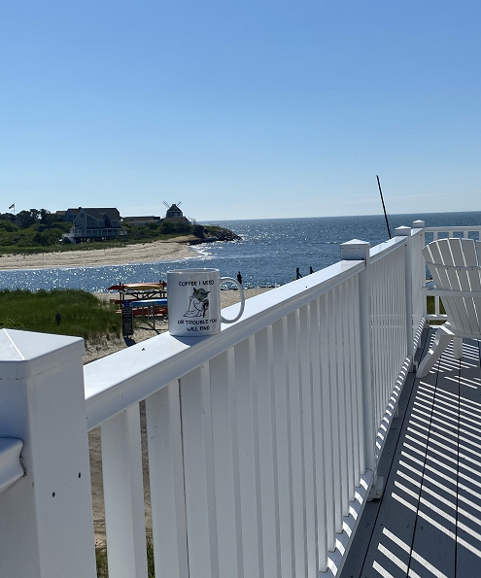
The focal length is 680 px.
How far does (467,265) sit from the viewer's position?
484cm

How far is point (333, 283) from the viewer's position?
2.04 m

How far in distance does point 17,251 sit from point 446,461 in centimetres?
5154

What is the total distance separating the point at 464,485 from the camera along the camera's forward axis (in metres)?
2.98

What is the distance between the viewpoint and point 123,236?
56.3 m

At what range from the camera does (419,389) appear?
4699 millimetres

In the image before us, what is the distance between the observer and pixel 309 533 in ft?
6.00

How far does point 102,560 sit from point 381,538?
1.21 metres

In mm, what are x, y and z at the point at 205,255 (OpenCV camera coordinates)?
(-2742, -2604, 54461)

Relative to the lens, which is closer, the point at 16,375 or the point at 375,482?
the point at 16,375

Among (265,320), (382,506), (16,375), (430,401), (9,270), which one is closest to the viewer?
(16,375)

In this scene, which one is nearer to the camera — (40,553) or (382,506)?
(40,553)

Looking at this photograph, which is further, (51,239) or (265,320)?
(51,239)

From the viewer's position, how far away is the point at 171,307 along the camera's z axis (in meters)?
1.08

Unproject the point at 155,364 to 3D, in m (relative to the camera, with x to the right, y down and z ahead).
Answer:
(-0.10, 0.09, 0.86)

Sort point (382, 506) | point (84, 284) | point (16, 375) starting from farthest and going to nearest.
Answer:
point (84, 284)
point (382, 506)
point (16, 375)

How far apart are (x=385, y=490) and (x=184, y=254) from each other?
5305cm

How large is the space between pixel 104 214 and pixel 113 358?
2240 inches

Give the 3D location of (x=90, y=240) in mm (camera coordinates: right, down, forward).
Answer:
(-12312, -3993, 57287)

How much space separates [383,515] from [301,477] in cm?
117

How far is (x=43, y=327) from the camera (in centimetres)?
1758

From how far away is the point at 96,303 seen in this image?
2186 cm

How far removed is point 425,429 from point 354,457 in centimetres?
142
